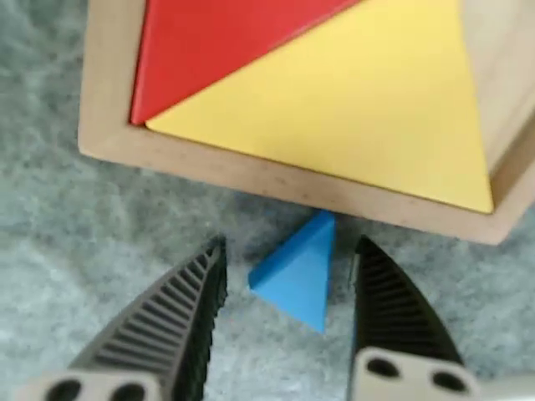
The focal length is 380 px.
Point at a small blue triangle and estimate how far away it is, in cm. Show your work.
Pixel: (297, 271)
Edges: (259, 263), (328, 272)
Apparent size = √((328 − 259)² + (272 − 263)²) = 70 px
Physical size ≈ 2.2 cm
Depth = focal length × physical size / apparent size = 380 × 2.2 / 70 = 11.9 cm
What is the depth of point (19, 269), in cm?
11.7
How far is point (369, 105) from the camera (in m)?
0.09
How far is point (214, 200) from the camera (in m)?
0.11
